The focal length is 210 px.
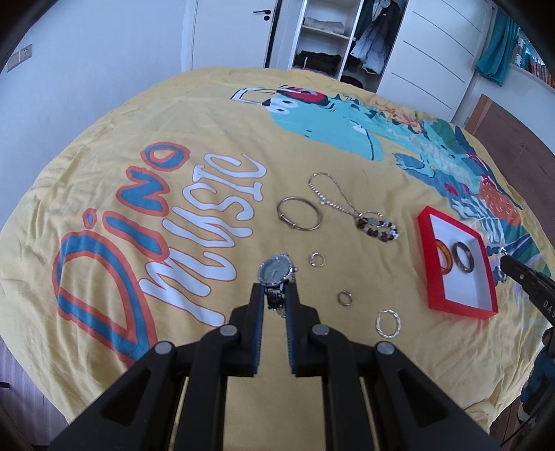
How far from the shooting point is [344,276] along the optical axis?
0.265 m

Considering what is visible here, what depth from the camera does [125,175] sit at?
0.978 ft

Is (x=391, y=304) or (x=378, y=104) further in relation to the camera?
(x=378, y=104)

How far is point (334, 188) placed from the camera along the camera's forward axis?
0.362 metres

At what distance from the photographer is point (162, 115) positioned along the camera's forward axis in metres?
0.439

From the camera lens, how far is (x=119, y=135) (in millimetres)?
377

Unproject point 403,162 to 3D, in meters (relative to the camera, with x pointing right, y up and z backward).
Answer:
(0.359, 0.198, -0.490)

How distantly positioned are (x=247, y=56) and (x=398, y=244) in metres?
2.018

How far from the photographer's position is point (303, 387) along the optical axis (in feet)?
0.567

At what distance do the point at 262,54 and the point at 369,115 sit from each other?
1401 mm

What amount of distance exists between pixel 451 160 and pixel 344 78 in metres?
1.369

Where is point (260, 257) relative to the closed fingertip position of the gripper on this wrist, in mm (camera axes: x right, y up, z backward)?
(-17, 6, -124)

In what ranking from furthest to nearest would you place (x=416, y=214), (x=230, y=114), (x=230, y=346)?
(x=230, y=114), (x=416, y=214), (x=230, y=346)

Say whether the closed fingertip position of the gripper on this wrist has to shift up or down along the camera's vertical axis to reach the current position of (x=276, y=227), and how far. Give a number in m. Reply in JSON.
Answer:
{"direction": "up", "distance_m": 0.044}

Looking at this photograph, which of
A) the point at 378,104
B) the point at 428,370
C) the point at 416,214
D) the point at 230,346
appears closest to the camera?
the point at 230,346

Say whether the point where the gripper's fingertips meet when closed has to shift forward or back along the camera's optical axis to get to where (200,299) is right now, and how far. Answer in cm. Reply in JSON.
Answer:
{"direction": "forward", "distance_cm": 7.6}

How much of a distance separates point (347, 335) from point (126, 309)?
250 millimetres

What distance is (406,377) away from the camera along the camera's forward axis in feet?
0.152

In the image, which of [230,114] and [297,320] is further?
[230,114]

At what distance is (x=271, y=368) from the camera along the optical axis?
180mm

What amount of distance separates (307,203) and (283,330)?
0.200 meters

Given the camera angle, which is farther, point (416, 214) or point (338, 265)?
point (416, 214)

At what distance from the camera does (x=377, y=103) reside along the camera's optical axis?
0.875 meters

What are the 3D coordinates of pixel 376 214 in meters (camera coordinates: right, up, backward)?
(0.179, 0.034, -0.344)

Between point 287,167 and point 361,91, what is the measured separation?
3.179 ft

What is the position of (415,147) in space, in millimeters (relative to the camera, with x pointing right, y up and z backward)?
(498, 304, -585)

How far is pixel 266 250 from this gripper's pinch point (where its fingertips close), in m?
0.134
